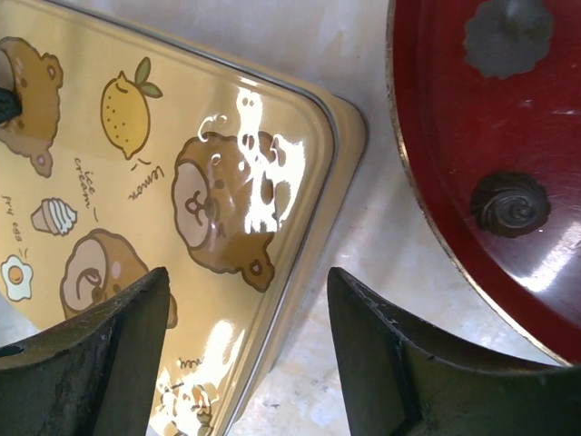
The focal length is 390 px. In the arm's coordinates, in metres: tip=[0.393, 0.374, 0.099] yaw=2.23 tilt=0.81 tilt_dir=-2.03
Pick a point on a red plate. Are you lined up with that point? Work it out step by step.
Red plate: pixel (546, 123)
Going straight down, the gripper lands at: (257, 269)
Error right in the picture ≈ 0.104 m
Error up in the picture ≈ 0.059 m
Picture right, in the arm's axes = (cos(yaw), sin(yaw)) = (cos(2.23), sin(2.23)) = (-0.612, 0.790)
Picture up, in the arm's axes = (-sin(yaw), cos(yaw)) = (-0.790, -0.612)
Move = error right * picture right + error up * picture up = 0.104 * (-0.612, 0.790) + 0.059 * (-0.790, -0.612) = (-0.110, 0.046) m
New position = tip + move = (0.393, 0.374) + (-0.110, 0.046) = (0.283, 0.420) m
Length of the move = sqrt((-0.110)^2 + 0.046^2) = 0.119 m
Lined up (within 0.02 m)? 0.119 >= 0.02, so no
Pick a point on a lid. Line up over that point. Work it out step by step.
Lid: pixel (163, 153)
Going straight down, the gripper lands at: (257, 269)
Error right in the picture ≈ -0.042 m
Error up in the picture ≈ 0.045 m
Picture right, in the arm's axes = (cos(yaw), sin(yaw)) = (cos(2.23), sin(2.23)) = (-0.612, 0.790)
Picture up, in the arm's axes = (-sin(yaw), cos(yaw)) = (-0.790, -0.612)
Move = error right * picture right + error up * picture up = -0.042 * (-0.612, 0.790) + 0.045 * (-0.790, -0.612) = (-0.010, -0.061) m
New position = tip + move = (0.393, 0.374) + (-0.010, -0.061) = (0.383, 0.313) m
Length of the move = sqrt((-0.010)^2 + (-0.061)^2) = 0.062 m
Already lined up (within 0.02 m)? 0.062 >= 0.02, so no
